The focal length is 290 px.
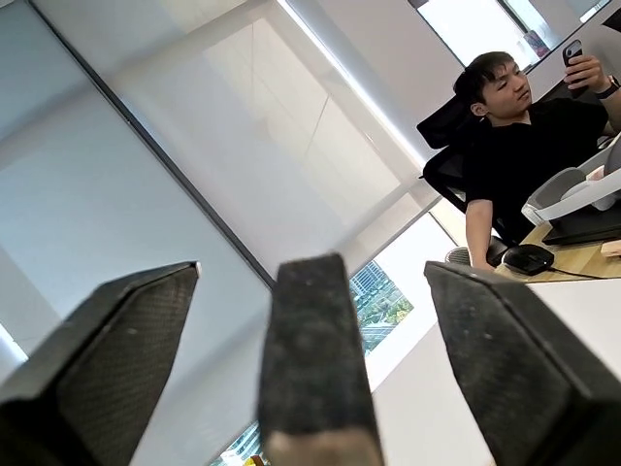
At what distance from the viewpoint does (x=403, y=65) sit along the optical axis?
148.7cm

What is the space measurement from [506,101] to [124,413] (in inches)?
52.35

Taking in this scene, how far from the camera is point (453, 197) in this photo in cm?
121.2

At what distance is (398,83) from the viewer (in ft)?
4.825

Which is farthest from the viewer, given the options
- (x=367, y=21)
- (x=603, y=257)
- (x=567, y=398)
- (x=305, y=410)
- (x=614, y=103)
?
(x=367, y=21)

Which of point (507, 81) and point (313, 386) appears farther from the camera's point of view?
point (507, 81)

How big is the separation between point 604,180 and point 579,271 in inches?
5.61

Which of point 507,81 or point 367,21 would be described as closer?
point 507,81

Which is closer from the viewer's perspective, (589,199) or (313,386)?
(313,386)

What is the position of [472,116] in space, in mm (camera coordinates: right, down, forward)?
(630, -523, 1148)

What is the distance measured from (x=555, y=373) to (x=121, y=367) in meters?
0.081

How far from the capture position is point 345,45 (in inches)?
59.00

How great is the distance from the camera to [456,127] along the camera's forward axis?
1188 mm

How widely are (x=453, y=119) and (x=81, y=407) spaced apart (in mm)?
1397

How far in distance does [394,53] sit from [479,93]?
633 millimetres

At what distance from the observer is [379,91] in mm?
1523

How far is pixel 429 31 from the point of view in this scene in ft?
5.039

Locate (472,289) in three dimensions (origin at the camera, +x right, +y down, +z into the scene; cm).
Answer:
(3.9, 0.9, 7.1)

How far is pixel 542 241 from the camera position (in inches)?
22.39

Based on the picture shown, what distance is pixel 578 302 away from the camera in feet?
1.325

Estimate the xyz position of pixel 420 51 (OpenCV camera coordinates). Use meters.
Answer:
(0.567, -1.017, 1.512)

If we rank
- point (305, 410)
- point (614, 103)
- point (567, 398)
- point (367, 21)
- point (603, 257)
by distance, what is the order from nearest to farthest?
point (567, 398) < point (305, 410) < point (603, 257) < point (614, 103) < point (367, 21)

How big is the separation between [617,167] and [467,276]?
562mm
